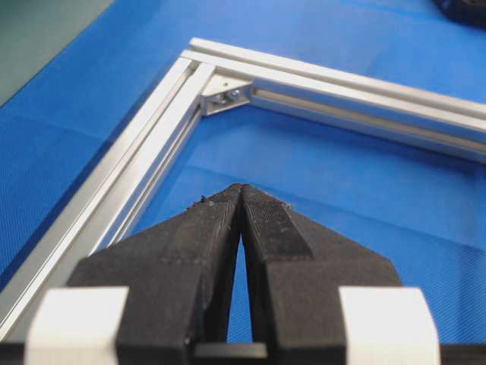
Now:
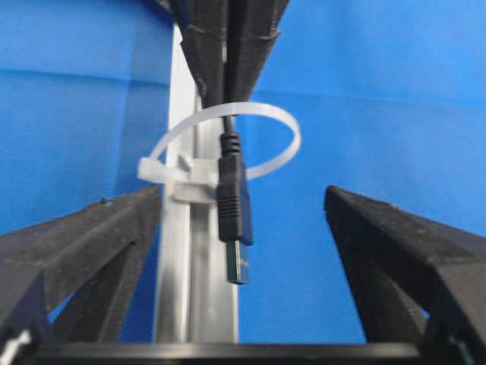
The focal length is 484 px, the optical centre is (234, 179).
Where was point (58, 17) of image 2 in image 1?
[432, 186]
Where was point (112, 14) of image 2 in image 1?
[477, 191]
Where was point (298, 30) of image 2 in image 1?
out of view
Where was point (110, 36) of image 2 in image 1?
[479, 211]
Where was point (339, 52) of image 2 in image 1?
out of view
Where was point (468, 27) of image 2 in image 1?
out of view
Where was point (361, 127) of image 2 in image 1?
out of view
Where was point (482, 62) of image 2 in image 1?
out of view
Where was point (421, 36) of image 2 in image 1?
out of view
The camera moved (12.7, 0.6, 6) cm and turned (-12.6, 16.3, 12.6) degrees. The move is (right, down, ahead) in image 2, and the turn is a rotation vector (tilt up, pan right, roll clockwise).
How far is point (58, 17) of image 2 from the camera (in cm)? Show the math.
In image 1: (432, 186)
Lens distortion: small
With the camera's turn undone = (432, 186) rotated by (12.6, -16.3, -12.6) degrees = (274, 54)
Parallax in x = 274 - 58 = 216 px
Pixels from centre = 274 - 234 = 40 px
Depth = (focal length * move right - pixels from centre * move ahead) / parallax = (484 * 12.7 - 40 * 6) / 216 = (6146.8 - 240) / 216 = 5906.8 / 216 = 27.3 cm
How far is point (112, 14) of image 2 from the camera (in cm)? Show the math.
In image 1: (477, 191)
Lens distortion: small
With the camera's turn undone = (477, 191) rotated by (12.6, -16.3, -12.6) degrees = (313, 51)
Parallax in x = 313 - 112 = 201 px
Pixels from centre = 313 - 234 = 79 px
Depth = (focal length * move right - pixels from centre * move ahead) / parallax = (484 * 12.7 - 79 * 6) / 201 = (6146.8 - 474) / 201 = 5672.8 / 201 = 28.2 cm
